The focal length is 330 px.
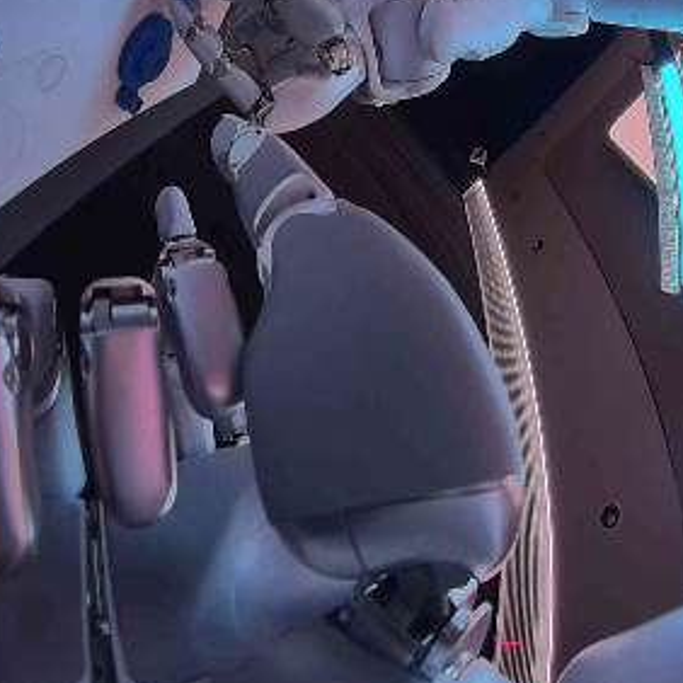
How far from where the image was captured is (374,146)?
1.759 m

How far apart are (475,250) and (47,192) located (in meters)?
2.849

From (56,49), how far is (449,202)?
2.710 meters

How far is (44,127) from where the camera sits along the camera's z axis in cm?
14.3

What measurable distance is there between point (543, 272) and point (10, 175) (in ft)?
8.491

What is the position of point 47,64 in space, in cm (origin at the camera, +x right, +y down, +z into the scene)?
(-17.6, -13.0, 10.9)

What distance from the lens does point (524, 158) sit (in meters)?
2.561

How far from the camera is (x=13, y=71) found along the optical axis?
0.088 m

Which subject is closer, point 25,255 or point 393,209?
point 25,255

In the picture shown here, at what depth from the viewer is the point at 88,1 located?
106mm

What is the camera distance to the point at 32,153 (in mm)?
146

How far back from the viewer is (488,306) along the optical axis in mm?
2353

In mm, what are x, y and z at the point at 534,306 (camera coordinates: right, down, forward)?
(1320, -131, 2074)

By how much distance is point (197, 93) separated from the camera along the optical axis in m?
0.399

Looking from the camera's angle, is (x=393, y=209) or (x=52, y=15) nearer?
(x=52, y=15)

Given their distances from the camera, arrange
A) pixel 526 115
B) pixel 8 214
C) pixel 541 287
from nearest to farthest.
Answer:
1. pixel 8 214
2. pixel 541 287
3. pixel 526 115

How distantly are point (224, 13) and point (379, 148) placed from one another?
1679mm

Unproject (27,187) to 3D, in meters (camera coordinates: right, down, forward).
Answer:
(-0.251, -0.089, 0.165)

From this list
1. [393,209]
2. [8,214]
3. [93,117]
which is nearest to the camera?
[8,214]

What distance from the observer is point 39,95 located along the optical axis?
119 millimetres

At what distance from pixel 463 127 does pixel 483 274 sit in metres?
1.075

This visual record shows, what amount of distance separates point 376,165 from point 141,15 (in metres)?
1.681

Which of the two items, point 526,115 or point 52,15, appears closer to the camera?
point 52,15
